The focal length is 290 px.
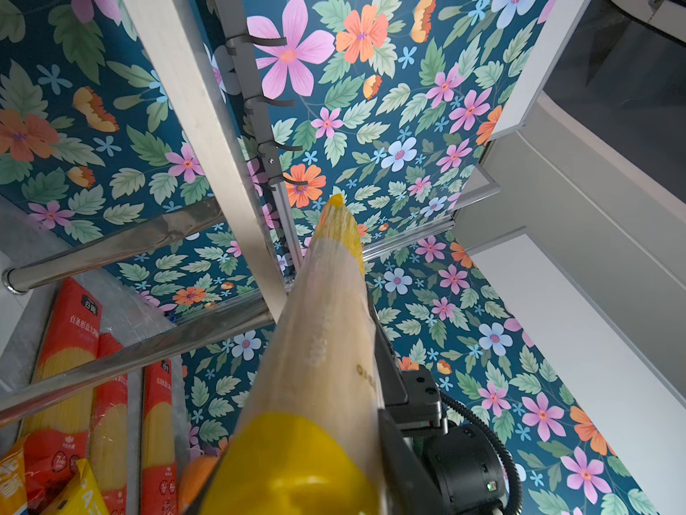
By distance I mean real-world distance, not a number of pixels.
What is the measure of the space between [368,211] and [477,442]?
0.753 m

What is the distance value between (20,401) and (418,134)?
2.312 ft

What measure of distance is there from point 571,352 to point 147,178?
1116 mm

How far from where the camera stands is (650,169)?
5.165 ft

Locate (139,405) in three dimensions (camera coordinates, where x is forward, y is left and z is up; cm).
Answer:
(53.1, 39.9, -27.1)

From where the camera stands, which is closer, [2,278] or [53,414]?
[2,278]

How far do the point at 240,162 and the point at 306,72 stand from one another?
1.249ft

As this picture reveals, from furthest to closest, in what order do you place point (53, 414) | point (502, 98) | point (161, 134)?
1. point (502, 98)
2. point (161, 134)
3. point (53, 414)

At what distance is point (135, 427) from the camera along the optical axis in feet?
1.638

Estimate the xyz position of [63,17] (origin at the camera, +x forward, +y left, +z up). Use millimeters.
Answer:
(302, 315, 254)

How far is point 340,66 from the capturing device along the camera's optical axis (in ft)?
1.547

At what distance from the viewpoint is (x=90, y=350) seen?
0.416 metres

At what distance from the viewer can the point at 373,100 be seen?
54.3cm

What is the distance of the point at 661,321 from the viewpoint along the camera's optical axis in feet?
5.120

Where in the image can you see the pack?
(321, 339)

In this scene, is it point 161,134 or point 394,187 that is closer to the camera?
point 161,134

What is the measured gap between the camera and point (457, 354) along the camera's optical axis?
826 mm

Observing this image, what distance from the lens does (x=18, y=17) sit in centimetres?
28.7
